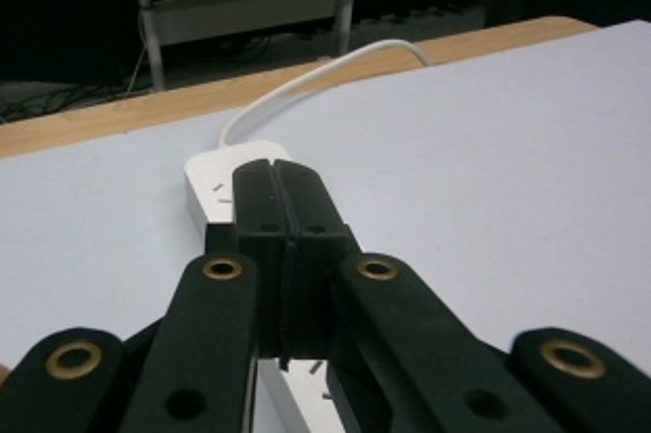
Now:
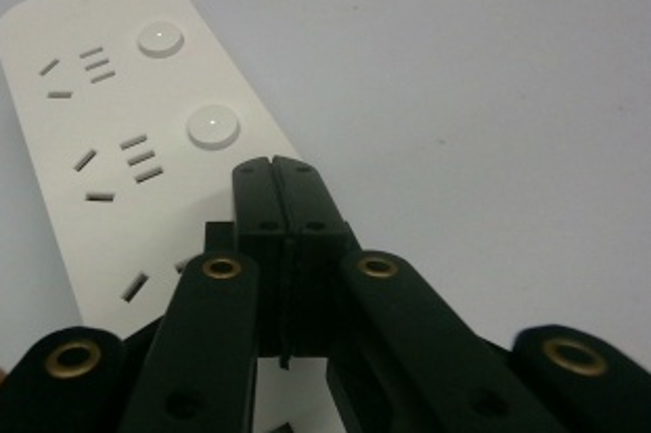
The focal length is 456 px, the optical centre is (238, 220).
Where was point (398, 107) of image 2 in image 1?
[412, 228]
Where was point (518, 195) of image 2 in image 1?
[484, 280]
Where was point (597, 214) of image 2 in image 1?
[532, 294]
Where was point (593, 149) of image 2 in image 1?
[530, 259]
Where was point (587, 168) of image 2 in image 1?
[526, 269]
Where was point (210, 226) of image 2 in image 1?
on the gripper
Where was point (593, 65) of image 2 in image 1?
[532, 215]
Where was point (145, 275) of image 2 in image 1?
hidden
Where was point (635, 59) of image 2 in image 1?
[557, 214]
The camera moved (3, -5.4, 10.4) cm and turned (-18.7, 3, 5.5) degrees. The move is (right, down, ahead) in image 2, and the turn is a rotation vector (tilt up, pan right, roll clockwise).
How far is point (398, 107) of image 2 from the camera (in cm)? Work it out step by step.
Same point in image 1: (412, 228)
Lens distortion: small
With the camera's turn undone = (412, 228) rotated by (18.7, -3, -5.5) degrees = (386, 59)
Disparity in y = 59 - 107 = -48 px
Pixels from centre = 59 - 220 = -161 px
Depth = (focal length · move down - pixels from centre · move ahead) / disparity = (456 · (-5.4) - (-161) · 10.4) / (-48) = (-2462.4 - (-1674.4)) / (-48) = -788 / (-48) = 16.4 cm
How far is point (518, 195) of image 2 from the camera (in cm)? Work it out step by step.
Same point in image 1: (484, 280)
Lens distortion: small
With the camera's turn undone = (484, 280) rotated by (18.7, -3, -5.5) degrees = (456, 107)
Disparity in y = 107 - 195 = -88 px
Pixels from centre = 107 - 220 = -113 px
Depth = (focal length · move down - pixels from centre · move ahead) / disparity = (456 · (-5.4) - (-113) · 10.4) / (-88) = (-2462.4 - (-1175.2)) / (-88) = -1287.2 / (-88) = 14.6 cm
